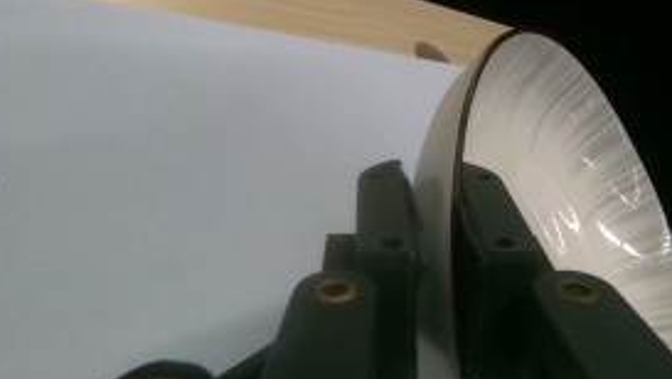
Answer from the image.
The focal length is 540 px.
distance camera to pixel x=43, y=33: 226 mm.
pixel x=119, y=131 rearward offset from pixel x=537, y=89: 45 mm.
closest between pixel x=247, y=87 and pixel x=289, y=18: Pixel x=247, y=87.
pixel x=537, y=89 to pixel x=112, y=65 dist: 178 mm.
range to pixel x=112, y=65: 237 mm.
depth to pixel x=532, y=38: 163 mm.
